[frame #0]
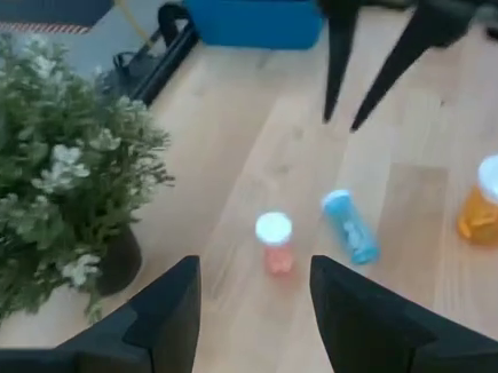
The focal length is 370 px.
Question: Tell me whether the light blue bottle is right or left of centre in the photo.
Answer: right

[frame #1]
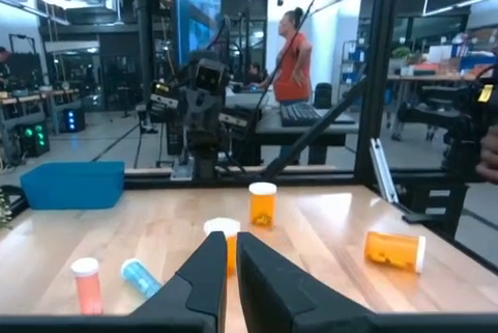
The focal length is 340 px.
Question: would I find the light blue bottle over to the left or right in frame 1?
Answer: left

